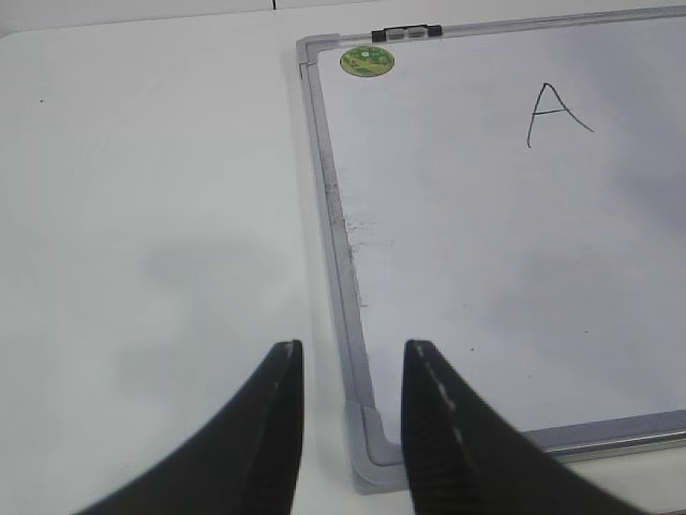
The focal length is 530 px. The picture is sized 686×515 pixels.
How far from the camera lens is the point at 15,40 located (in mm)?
587

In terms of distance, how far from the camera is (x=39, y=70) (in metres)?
0.549

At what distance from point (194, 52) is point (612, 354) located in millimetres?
484

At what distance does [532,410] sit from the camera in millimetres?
311

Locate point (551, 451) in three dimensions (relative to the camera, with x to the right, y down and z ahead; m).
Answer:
(0.116, 0.117, 0.295)

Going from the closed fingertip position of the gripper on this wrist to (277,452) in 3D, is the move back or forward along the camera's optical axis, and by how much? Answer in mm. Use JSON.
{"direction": "back", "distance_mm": 36}

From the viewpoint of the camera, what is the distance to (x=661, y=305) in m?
0.353

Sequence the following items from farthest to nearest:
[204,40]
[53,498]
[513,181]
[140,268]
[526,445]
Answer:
[204,40], [513,181], [140,268], [53,498], [526,445]

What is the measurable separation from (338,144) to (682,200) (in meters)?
0.277

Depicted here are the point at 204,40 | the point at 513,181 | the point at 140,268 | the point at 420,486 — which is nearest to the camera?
the point at 420,486

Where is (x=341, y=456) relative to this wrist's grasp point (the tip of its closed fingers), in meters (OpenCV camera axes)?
(-0.004, 0.088, 0.181)

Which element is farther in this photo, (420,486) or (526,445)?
(420,486)

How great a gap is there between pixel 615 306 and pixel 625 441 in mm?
91

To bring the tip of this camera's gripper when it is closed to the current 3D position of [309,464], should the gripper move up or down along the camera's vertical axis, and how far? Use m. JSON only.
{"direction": "down", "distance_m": 0.091}

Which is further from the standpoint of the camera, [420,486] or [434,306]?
[434,306]

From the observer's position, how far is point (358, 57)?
1.796 feet

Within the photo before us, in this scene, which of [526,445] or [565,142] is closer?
[526,445]

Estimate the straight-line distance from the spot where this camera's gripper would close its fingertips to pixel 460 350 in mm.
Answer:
230

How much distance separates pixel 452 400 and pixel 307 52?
51.9cm

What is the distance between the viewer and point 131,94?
20.46 inches

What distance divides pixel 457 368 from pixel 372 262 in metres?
0.096

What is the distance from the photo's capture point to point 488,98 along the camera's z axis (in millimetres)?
499

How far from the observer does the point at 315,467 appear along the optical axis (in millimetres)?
298

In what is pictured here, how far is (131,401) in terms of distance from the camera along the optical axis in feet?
1.063

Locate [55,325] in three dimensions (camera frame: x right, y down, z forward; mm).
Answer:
(-194, 58, 359)

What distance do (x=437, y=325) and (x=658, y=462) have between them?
0.142 metres

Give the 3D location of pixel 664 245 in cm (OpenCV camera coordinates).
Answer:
(23.2, 0.4, 38.5)
